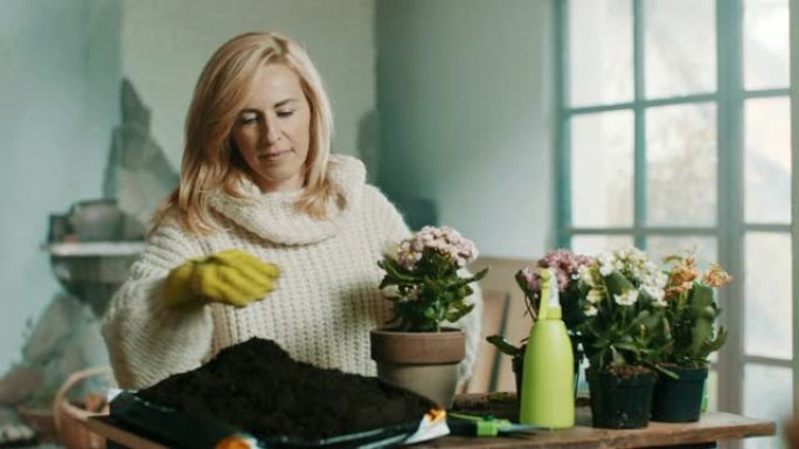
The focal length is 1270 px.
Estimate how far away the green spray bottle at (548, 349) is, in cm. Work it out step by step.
Edge pixels: (548, 269), (548, 428)
True span ≈ 26.3 cm
Apparent span = 428 − 269 = 159 px
Distance from the camera = focal length × true span / apparent span = 1270 × 26.3 / 159 = 210.1 cm
